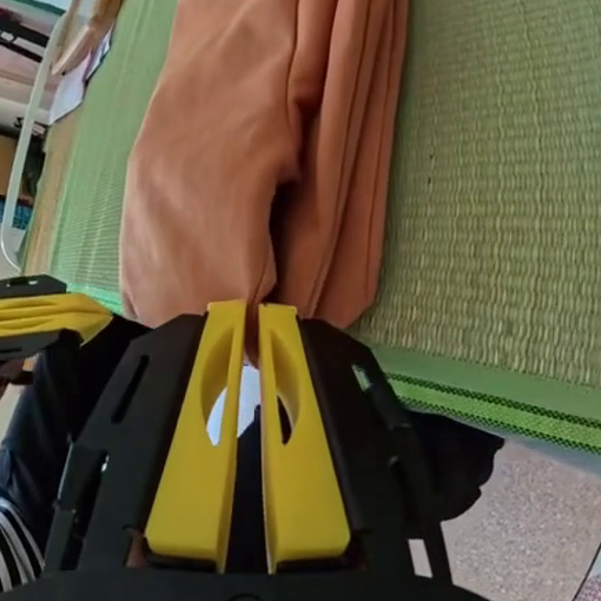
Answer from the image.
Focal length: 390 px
From the viewpoint of this shot, is pixel 516,198 under 10 centimetres away? (Y/N) N
What is the direct line distance between pixel 516,198 and pixel 532,482? Approximately 62.3 centimetres
What's the distance from my viewpoint to pixel 353,94? Approximately 19.1 centimetres
I'd like the distance from the camera to pixel 532,482. Approximately 57.8 centimetres
Does pixel 340,115 or pixel 565,399 sit farther from the camera? Pixel 340,115
Would you say pixel 57,189 or pixel 568,546 is farther from the camera? Pixel 57,189
